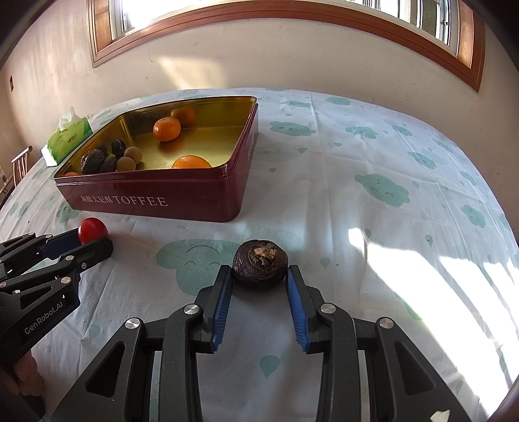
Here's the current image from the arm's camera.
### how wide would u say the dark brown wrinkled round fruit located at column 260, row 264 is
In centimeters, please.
3.2 centimeters

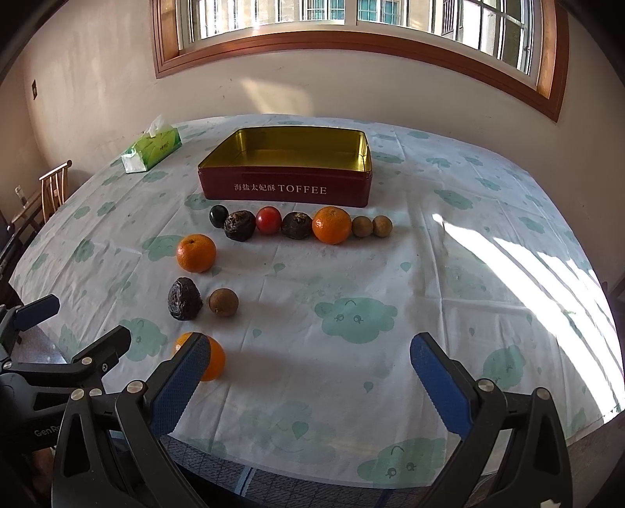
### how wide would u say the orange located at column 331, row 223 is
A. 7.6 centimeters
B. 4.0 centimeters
B. 4.0 centimeters

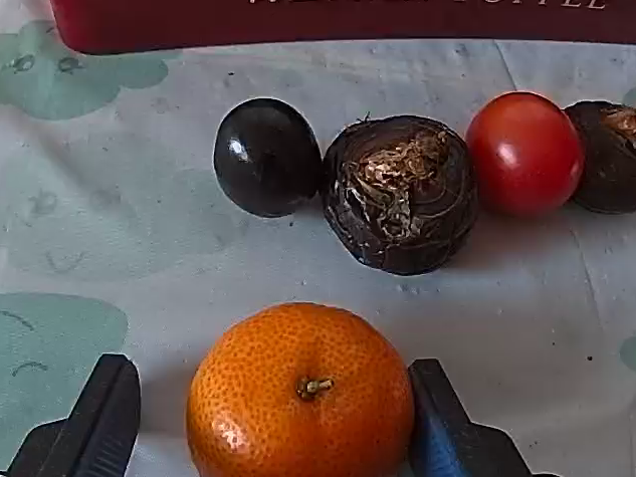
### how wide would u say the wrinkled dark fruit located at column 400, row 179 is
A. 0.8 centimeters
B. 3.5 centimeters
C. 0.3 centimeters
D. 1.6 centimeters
B. 3.5 centimeters

